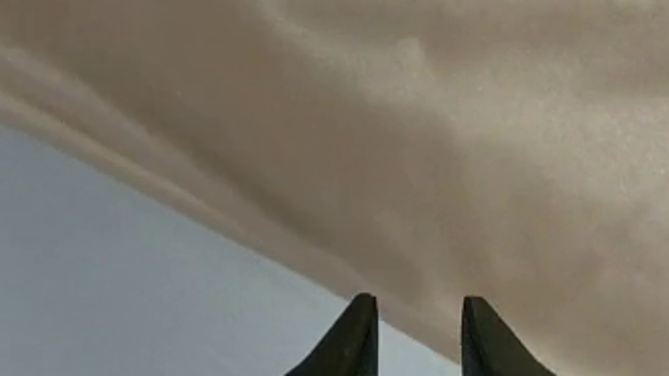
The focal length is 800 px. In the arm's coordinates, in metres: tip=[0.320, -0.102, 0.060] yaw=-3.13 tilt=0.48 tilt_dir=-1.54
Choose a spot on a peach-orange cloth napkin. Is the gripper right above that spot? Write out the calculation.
Peach-orange cloth napkin: at (665, 41)
Where the gripper would land: (421, 217)
Gap right in the image ≈ 0.055 m
Gap up in the image ≈ 0.043 m
Image right, in the arm's axes = (cos(yaw), sin(yaw)) = (cos(-3.13), sin(-3.13)) = (-1.000, -0.012)
Image up, in the arm's axes = (-sin(yaw), cos(yaw)) = (0.012, -1.000)
Move = gap right × image right + gap up × image up = 0.055 × (-1.000, -0.012) + 0.043 × (0.012, -1.000) = (-0.054, -0.044) m
Goal = tip + move = (0.320, -0.102) + (-0.054, -0.044) = (0.266, -0.146) m
Length of the move = √((-0.054)² + (-0.044)²) = 0.070 m
Lined up (within 0.02 m)? 0.070 ≥ 0.02, so no
